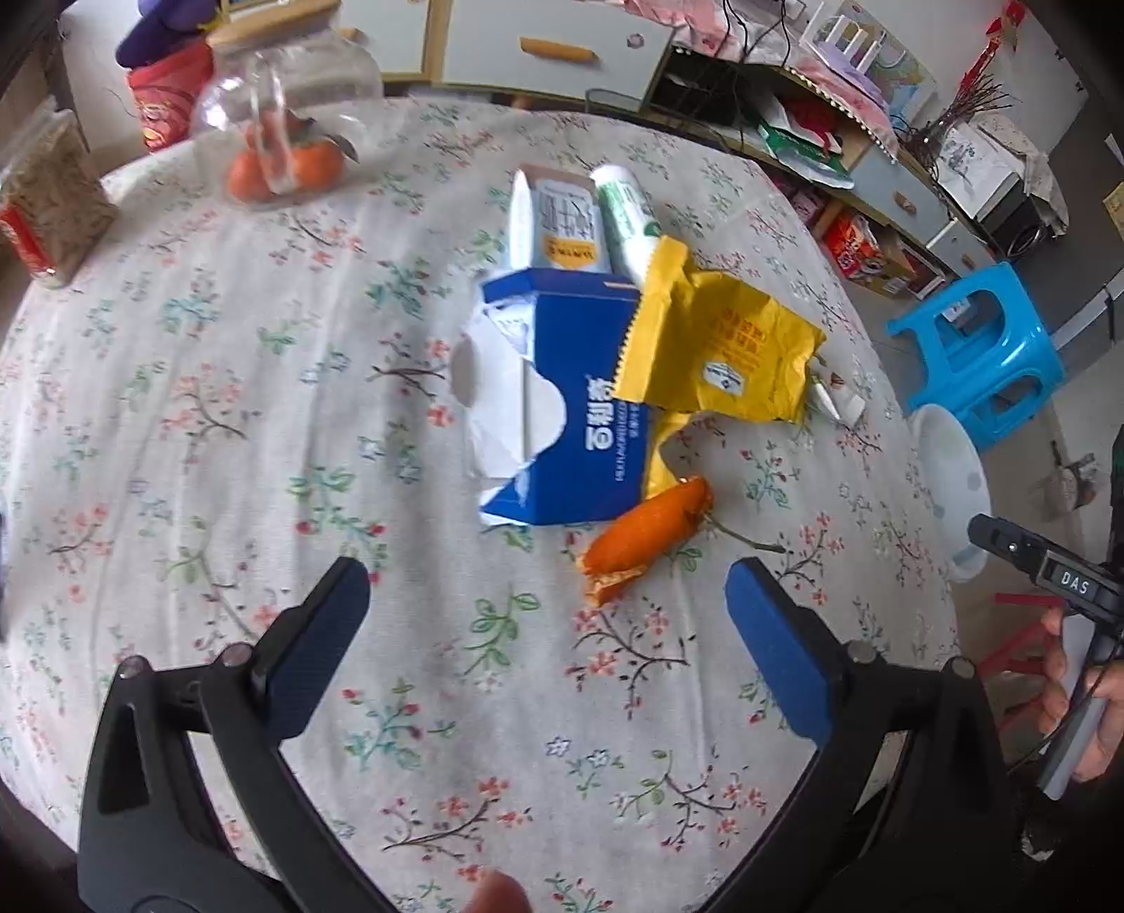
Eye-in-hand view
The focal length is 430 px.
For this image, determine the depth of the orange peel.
Approximately 0.157 m
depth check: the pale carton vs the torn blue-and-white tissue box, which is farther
The pale carton
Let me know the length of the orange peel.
Approximately 0.064 m
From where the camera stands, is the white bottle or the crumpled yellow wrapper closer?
The crumpled yellow wrapper
